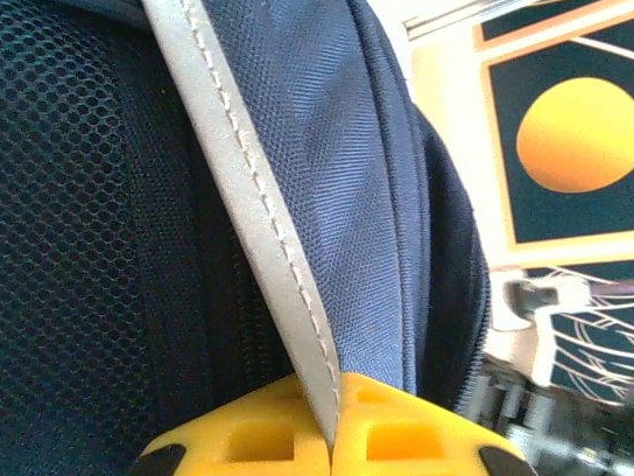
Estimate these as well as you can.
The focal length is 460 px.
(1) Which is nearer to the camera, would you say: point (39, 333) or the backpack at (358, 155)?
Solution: point (39, 333)
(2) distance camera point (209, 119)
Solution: 6.9 centimetres
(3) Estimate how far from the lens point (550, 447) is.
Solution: 27.1 centimetres
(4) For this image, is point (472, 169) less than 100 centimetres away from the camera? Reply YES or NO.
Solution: YES
